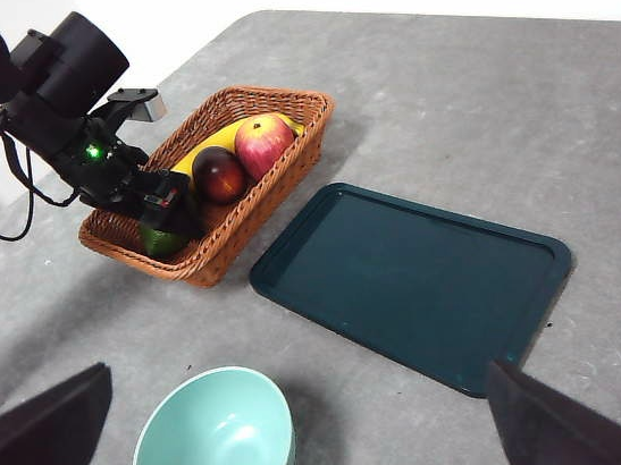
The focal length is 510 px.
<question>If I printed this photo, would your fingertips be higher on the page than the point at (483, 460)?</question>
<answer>yes</answer>
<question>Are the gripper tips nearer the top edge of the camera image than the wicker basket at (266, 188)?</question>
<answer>no</answer>
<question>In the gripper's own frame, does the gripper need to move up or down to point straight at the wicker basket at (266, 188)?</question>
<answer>down</answer>
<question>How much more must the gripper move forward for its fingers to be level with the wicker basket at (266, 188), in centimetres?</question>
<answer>40.3 centimetres</answer>
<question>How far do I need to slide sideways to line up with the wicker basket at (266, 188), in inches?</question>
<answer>left: 1.3 inches</answer>
